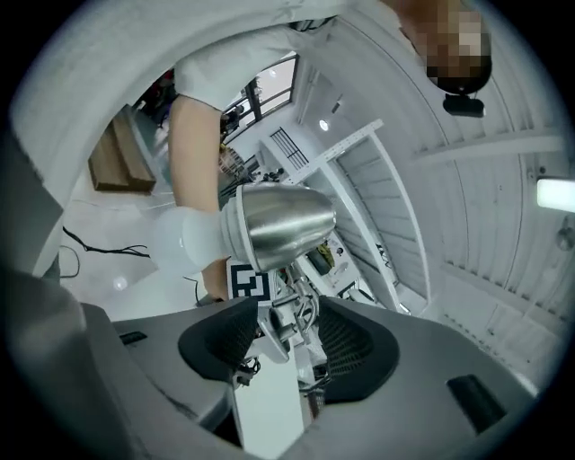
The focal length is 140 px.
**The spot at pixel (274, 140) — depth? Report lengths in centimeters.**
618.3

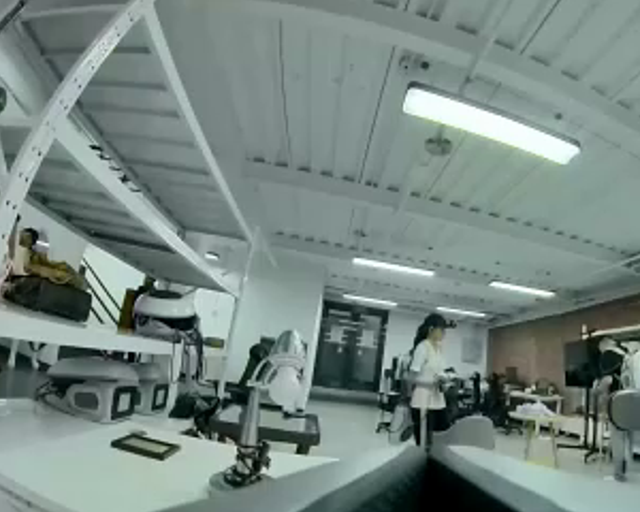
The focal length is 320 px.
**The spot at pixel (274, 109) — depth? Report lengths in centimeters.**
258.0

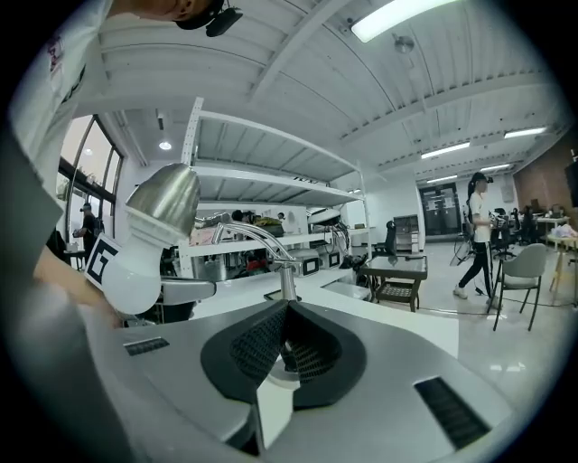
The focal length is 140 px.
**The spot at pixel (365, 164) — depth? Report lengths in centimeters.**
324.6

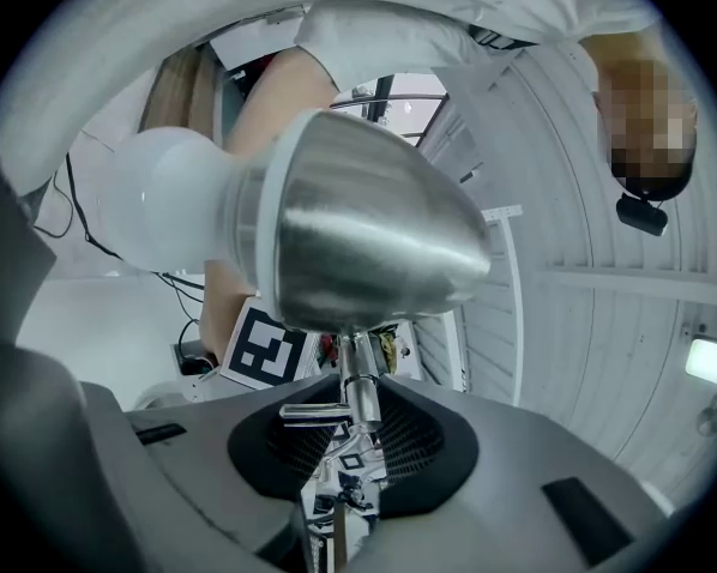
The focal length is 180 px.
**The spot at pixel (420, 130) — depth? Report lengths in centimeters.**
437.5

